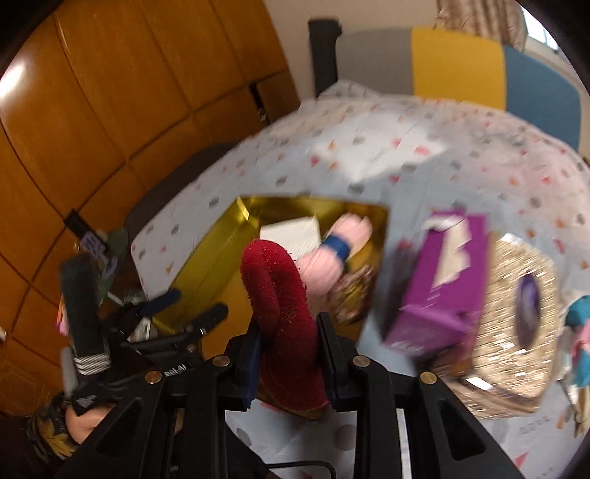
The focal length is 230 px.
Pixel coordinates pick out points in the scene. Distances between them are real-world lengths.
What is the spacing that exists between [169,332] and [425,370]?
355mm

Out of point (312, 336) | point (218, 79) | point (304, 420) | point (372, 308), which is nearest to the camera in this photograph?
point (312, 336)

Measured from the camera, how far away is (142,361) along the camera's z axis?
0.124 m

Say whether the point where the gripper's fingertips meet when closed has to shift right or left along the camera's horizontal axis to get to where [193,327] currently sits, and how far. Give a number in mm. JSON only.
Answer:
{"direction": "left", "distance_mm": 79}

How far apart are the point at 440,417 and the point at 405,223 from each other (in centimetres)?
32.6

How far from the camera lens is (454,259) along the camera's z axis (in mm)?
132

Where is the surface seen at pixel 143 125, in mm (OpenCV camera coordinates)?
(-634, -573, 708)

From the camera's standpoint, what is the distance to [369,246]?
311mm

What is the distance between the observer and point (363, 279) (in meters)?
0.262

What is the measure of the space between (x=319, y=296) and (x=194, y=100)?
1093 mm

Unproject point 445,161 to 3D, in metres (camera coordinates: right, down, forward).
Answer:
(0.349, -0.215, 0.384)

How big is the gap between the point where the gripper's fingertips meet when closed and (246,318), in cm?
18.4

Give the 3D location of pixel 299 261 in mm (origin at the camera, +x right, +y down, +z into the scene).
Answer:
(12, 5, 270)

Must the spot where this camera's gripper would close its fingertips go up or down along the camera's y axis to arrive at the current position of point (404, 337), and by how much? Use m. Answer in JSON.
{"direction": "down", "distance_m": 0.036}

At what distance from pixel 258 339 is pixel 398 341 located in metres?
0.160

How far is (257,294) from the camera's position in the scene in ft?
0.314

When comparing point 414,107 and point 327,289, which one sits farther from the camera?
point 414,107

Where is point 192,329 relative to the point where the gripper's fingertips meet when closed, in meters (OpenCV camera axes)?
(-0.079, 0.022, 0.035)

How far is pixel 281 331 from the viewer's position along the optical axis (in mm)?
94

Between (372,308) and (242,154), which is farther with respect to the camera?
(242,154)

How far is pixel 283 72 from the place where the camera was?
42.82 inches

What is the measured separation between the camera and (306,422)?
198mm

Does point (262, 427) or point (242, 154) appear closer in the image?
point (262, 427)

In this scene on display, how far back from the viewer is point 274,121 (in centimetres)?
120.9

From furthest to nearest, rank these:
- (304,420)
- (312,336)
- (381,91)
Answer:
(381,91)
(304,420)
(312,336)

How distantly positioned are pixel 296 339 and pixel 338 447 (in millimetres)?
188

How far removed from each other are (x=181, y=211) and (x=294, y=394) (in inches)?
23.25
